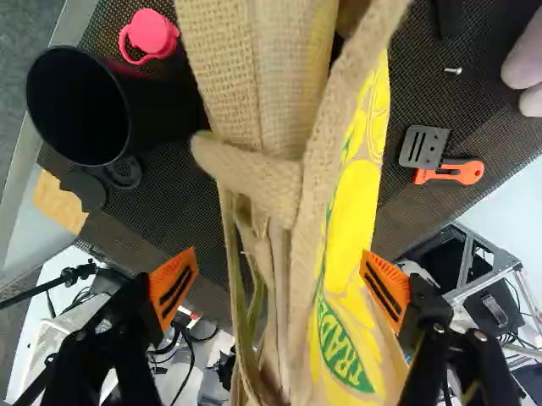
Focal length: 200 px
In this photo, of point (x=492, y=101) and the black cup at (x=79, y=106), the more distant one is point (x=492, y=101).
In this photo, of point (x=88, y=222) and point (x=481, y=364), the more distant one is point (x=88, y=222).
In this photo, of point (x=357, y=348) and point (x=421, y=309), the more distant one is point (x=357, y=348).
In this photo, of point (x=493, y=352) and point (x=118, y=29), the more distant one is point (x=118, y=29).
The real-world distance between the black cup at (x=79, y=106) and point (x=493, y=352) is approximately 0.35 meters.
